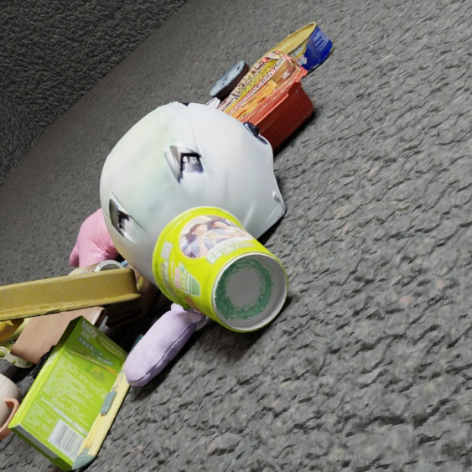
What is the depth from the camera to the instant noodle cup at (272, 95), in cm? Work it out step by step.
Opposite edges: (293, 57), (238, 120)
Physical size across the line of sight ~ 11.7 cm
Size in pixels = sqrt((293 - 238)**2 + (120 - 57)**2) = 84 px
Focal length ~ 770 px
Depth = focal length * physical size / size in pixels = 770 * 11.7 / 84 = 107.2 cm
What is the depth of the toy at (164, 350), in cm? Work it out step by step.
Opposite edges: (195, 312), (129, 385)
Physical size across the line of sight ~ 10.7 cm
Size in pixels = sqrt((195 - 129)**2 + (385 - 312)**2) = 98 px
Depth = focal length * physical size / size in pixels = 770 * 10.7 / 98 = 84.1 cm
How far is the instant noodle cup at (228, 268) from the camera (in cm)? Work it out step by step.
Opposite edges: (166, 225), (269, 323)
Physical size across the line of sight ~ 14.1 cm
Size in pixels = sqrt((269 - 166)**2 + (323 - 225)**2) = 142 px
Depth = focal length * physical size / size in pixels = 770 * 14.1 / 142 = 76.5 cm
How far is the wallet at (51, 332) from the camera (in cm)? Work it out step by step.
Opposite edges: (20, 358), (100, 307)
Physical size across the line of sight ~ 13.5 cm
Size in pixels = sqrt((100 - 20)**2 + (358 - 307)**2) = 95 px
Depth = focal length * physical size / size in pixels = 770 * 13.5 / 95 = 109.4 cm
